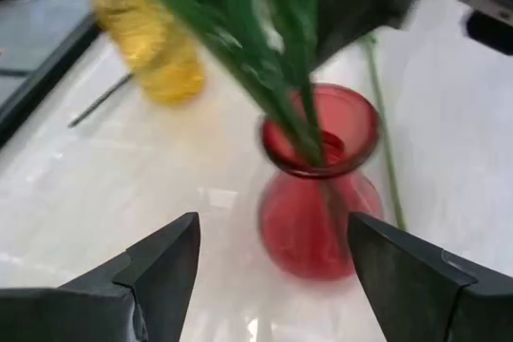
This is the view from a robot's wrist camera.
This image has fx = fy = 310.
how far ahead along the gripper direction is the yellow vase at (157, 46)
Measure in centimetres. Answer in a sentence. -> Projected onto the approach axis, the distance from the fingertips to the yellow vase at (157, 46) comes to 16.5 cm.
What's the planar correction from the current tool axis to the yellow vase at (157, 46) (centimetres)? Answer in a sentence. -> To center the yellow vase at (157, 46) on the tool axis, the gripper moves 8.0 cm left and 6.8 cm up.
